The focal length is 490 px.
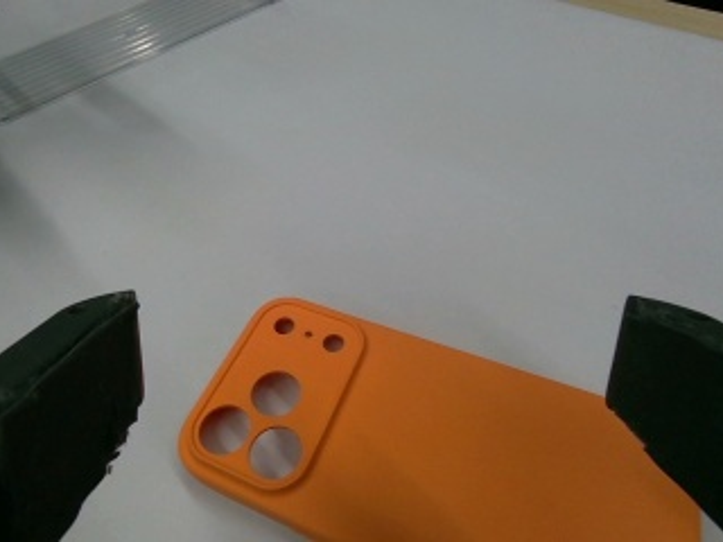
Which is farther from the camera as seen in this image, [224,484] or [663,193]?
[663,193]

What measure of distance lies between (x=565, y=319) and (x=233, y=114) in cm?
22.5

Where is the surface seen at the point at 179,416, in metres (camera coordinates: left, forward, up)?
(0.067, 0.175, -0.054)

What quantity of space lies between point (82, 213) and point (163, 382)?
121 mm

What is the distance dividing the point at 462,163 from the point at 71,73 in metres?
0.288

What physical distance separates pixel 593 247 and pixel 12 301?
10.30 inches

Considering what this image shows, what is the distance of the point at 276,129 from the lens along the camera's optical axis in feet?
0.952

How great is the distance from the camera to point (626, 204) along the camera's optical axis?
0.779 feet

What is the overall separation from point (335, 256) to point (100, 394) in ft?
0.521

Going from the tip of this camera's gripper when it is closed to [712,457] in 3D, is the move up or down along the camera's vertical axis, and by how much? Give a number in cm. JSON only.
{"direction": "down", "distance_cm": 2.1}

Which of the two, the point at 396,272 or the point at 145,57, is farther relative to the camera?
the point at 145,57

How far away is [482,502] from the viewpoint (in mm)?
144

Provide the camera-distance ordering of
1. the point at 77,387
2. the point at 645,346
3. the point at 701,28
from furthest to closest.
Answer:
1. the point at 701,28
2. the point at 645,346
3. the point at 77,387

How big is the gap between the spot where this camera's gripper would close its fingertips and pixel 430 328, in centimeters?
9.0

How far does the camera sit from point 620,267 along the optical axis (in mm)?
213

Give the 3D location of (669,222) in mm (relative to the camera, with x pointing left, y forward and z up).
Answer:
(-138, 229, 22)

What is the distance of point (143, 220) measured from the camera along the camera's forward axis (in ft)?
0.800

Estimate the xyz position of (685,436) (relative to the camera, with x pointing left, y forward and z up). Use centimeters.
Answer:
(-5.0, 7.9, -2.6)

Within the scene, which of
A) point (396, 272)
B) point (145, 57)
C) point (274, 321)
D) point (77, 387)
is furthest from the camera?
point (145, 57)

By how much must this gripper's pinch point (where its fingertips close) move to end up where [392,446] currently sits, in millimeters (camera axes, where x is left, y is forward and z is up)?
(-9, 42, -48)

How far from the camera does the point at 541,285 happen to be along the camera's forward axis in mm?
209

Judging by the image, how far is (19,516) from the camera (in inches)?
2.09

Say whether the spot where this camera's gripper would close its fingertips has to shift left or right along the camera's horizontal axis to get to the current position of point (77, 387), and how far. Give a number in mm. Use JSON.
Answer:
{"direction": "left", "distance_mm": 39}

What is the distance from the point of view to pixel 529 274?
213mm

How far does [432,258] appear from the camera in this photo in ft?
0.724

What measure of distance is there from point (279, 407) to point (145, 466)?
0.051 meters

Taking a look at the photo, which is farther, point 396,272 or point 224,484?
point 396,272
